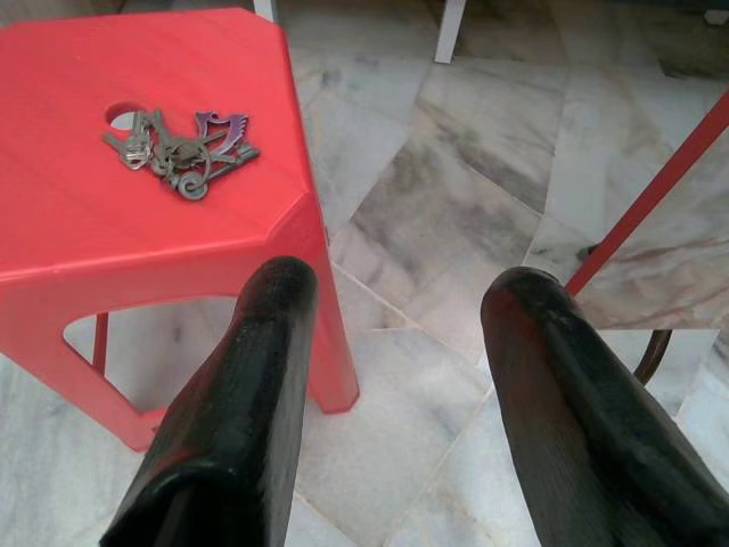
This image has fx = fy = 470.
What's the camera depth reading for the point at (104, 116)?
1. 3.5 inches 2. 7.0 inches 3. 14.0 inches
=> 3
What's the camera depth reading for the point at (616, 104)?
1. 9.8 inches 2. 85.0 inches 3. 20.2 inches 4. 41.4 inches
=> 4
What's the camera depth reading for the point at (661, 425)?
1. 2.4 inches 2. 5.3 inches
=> 1
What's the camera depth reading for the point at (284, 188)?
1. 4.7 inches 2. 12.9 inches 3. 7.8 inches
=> 2
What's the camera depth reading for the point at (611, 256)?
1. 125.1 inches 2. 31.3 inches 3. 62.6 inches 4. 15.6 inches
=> 4
